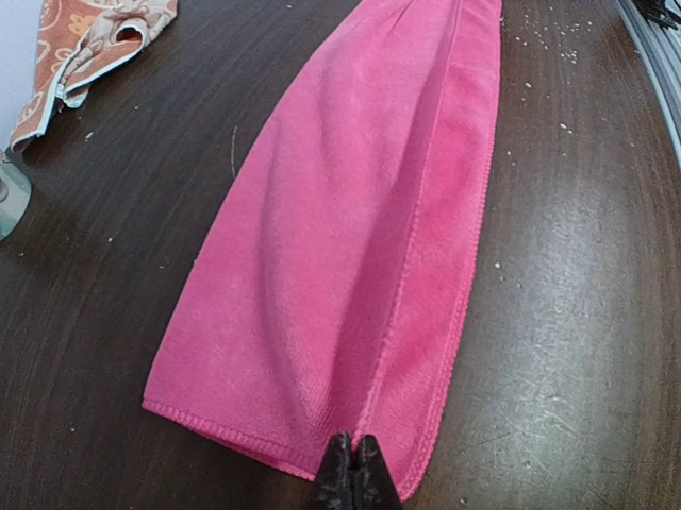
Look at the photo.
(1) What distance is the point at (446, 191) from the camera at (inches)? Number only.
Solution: 7.8
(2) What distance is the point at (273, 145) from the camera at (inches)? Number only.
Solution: 8.9
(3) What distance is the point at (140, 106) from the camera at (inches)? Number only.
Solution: 10.6
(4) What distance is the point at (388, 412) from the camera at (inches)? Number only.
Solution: 6.0
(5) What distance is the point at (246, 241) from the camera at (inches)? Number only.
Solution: 7.8
